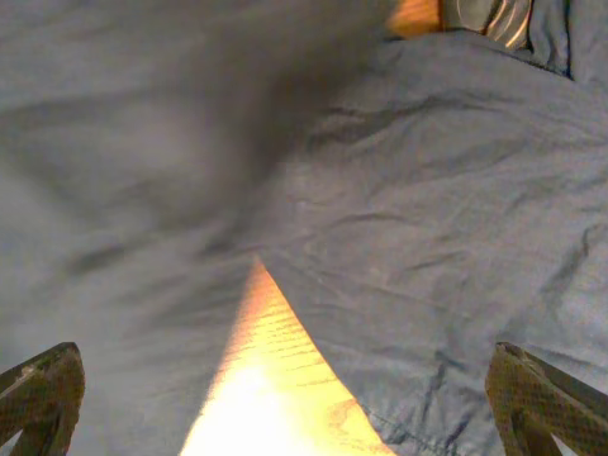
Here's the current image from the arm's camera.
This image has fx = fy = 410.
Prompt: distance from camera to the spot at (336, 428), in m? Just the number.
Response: 0.303

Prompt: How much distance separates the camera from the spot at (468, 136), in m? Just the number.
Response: 0.306

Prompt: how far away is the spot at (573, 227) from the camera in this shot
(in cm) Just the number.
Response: 30.5

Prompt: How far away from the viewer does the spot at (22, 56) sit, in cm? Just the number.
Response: 28.8

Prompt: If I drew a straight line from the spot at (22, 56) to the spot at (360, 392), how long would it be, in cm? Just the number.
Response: 34.9

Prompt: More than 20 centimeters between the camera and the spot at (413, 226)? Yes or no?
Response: yes

